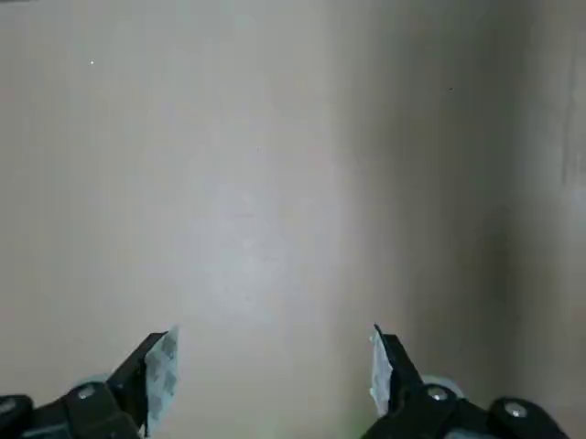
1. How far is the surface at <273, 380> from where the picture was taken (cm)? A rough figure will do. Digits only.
64
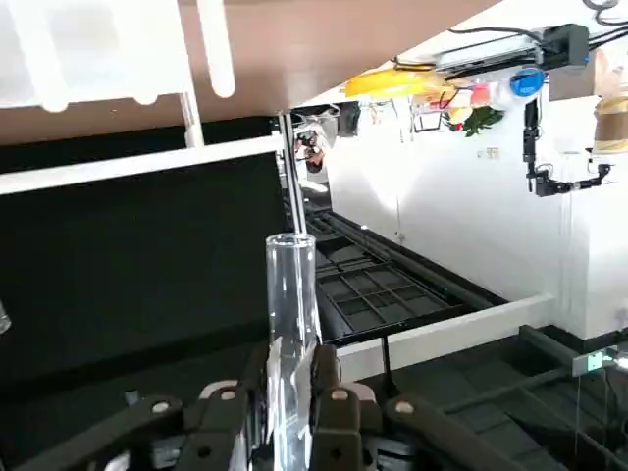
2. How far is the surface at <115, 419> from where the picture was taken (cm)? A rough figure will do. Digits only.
10
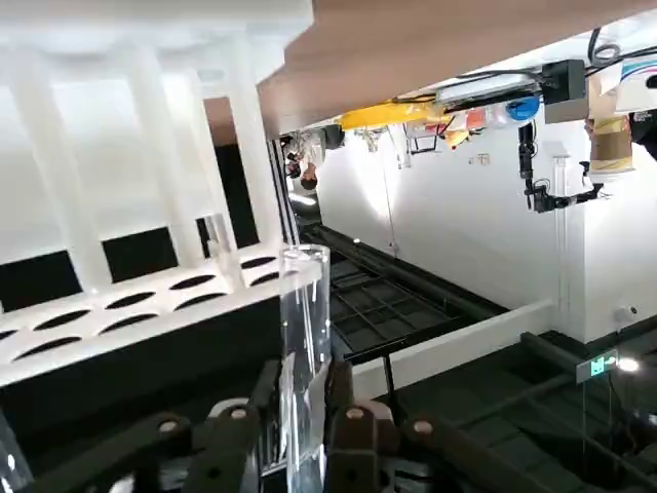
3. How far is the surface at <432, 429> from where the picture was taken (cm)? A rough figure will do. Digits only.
10
